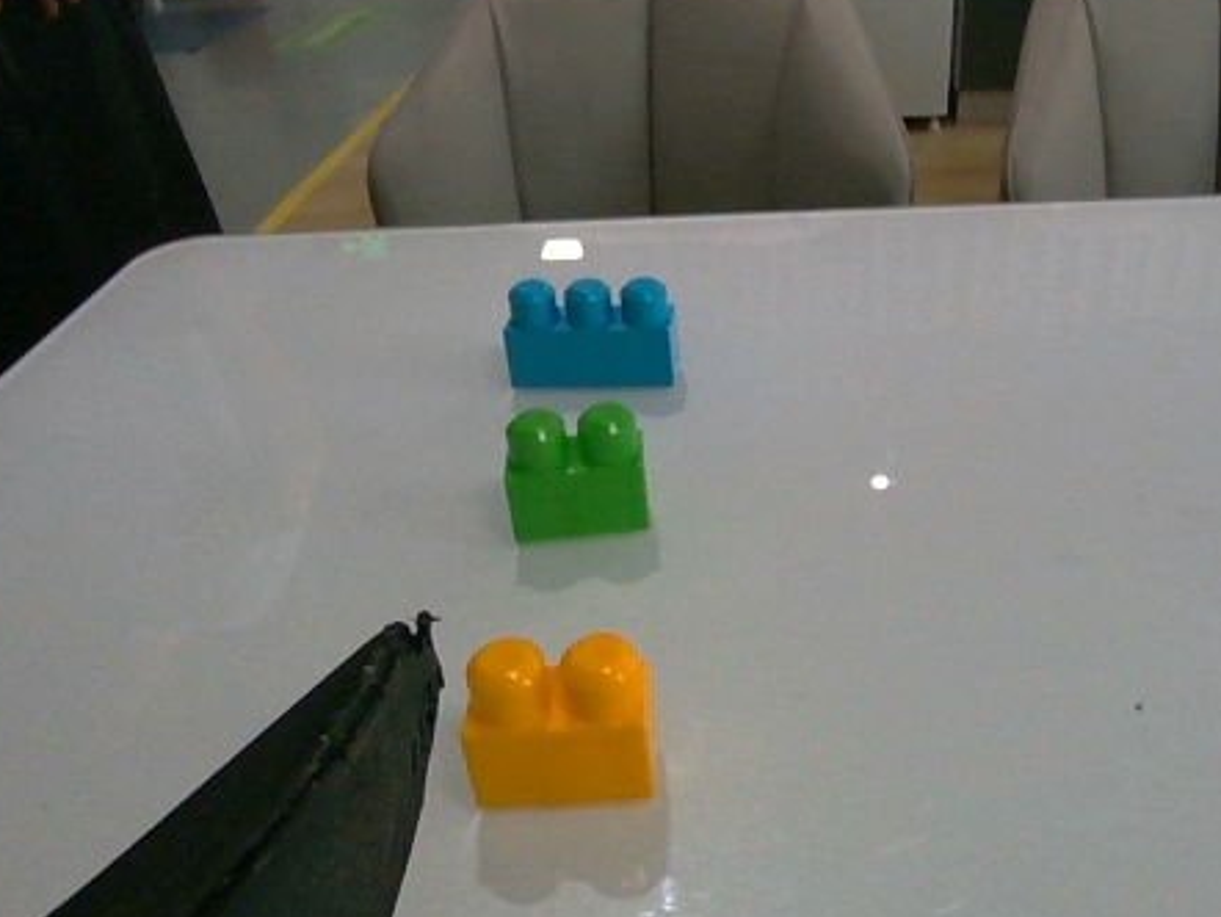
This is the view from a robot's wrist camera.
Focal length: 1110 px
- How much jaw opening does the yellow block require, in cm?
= 6.4
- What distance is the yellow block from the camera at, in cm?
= 36.7
